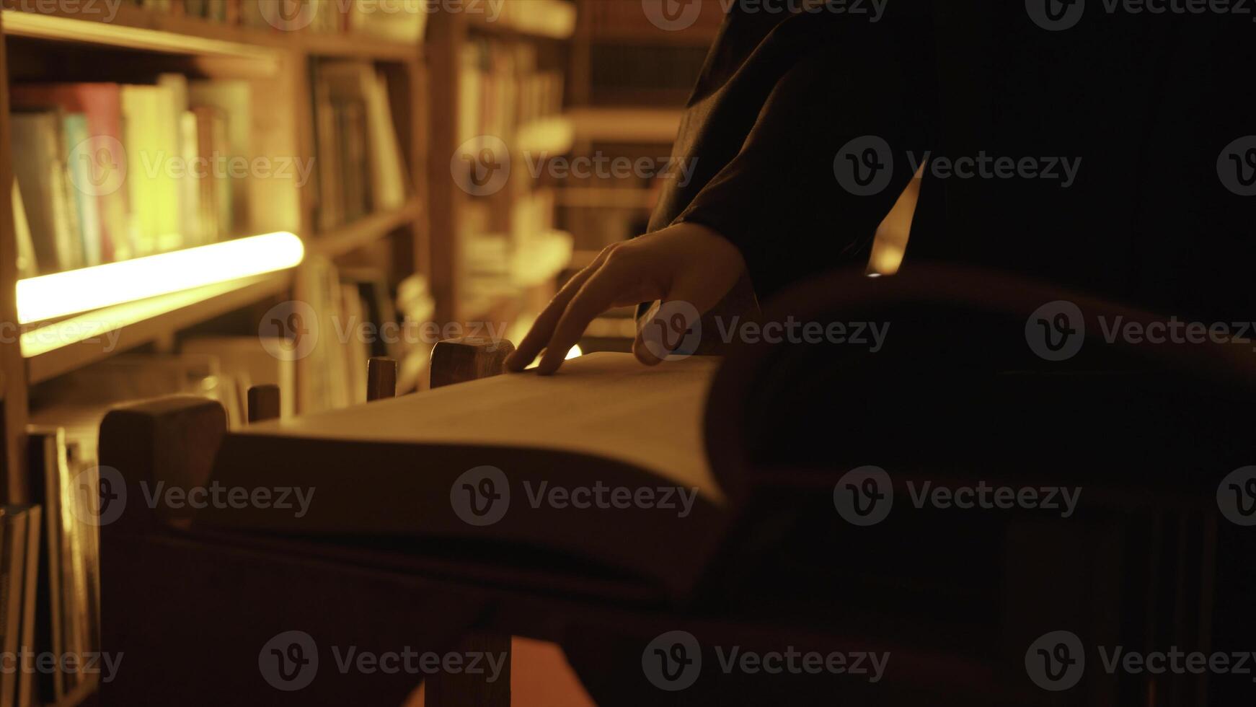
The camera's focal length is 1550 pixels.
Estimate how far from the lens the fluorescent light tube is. approximately 2.10 metres
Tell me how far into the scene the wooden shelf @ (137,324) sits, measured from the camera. approximately 2.18 metres
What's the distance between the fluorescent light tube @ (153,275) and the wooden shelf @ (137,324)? approximately 0.12 metres
